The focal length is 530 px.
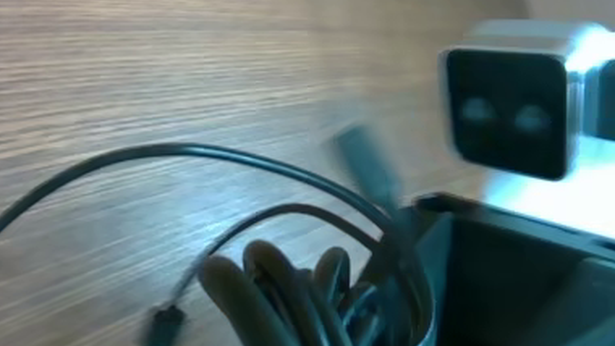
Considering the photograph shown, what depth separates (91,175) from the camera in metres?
0.23

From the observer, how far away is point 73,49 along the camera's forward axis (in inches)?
9.61

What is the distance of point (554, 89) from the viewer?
0.15 meters

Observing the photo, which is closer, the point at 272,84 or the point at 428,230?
the point at 428,230

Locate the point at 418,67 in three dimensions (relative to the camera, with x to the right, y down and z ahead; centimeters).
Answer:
(10.4, -9.9, 49.9)

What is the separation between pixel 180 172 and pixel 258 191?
54mm

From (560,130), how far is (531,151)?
0.01 meters

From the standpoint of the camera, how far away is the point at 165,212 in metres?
0.26

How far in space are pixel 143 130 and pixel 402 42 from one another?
0.30 meters

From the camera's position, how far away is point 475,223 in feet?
0.55

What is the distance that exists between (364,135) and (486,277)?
24.5 centimetres

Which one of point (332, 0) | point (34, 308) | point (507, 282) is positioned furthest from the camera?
point (332, 0)

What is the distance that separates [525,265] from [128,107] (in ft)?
0.63

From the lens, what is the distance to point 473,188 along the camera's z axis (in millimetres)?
523

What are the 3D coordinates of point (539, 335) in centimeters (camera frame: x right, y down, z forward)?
(5.7, 4.0, 12.6)

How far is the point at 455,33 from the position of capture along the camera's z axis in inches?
23.02

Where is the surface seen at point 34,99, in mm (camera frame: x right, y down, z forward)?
(-116, -31, 225)

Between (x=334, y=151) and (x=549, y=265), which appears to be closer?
(x=549, y=265)

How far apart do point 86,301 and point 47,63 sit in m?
0.11

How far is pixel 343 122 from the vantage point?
38.8 cm

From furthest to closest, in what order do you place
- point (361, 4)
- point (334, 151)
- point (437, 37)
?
point (437, 37) → point (361, 4) → point (334, 151)

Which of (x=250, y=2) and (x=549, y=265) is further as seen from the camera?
(x=250, y=2)

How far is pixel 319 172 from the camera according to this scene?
1.159 feet
